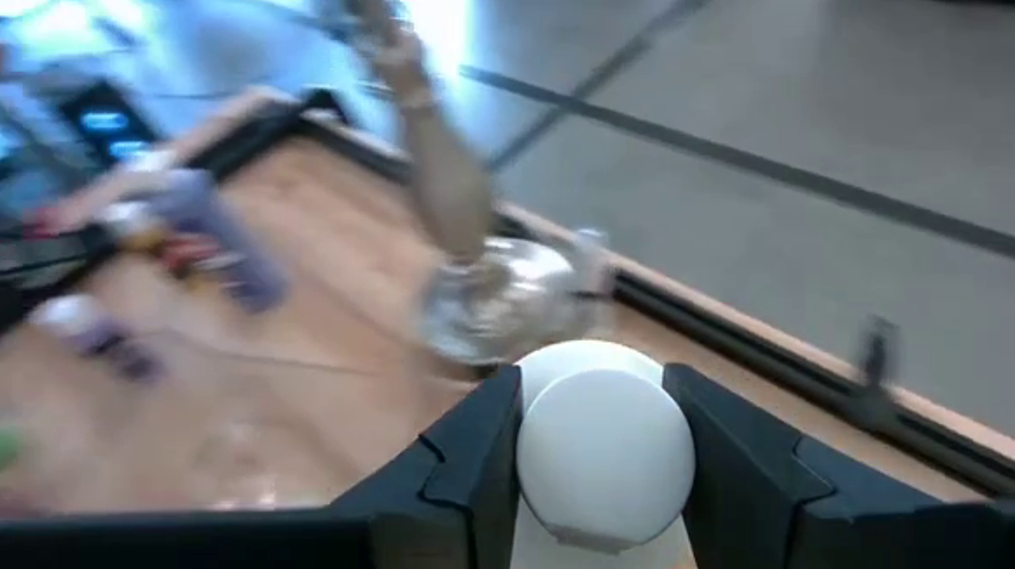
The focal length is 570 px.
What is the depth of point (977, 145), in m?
1.67
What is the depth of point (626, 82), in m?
2.16
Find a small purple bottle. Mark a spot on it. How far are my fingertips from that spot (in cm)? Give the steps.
Where the fingertips would meet: pixel (605, 394), depth: about 10.9 cm
Small purple bottle: pixel (187, 205), depth: about 44.5 cm
Forward = object depth - fingertip depth = 44.5 - 10.9 = 33.6 cm
Right of the fingertips: about -29.6 cm
Down from the fingertips: about -9.1 cm
Straight-line distance = sqrt(forward^2 + right^2 + down^2) = sqrt(33.6^2 + (-29.6)^2 + (-9.1)^2) = 45.7 cm
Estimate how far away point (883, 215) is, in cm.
157.9
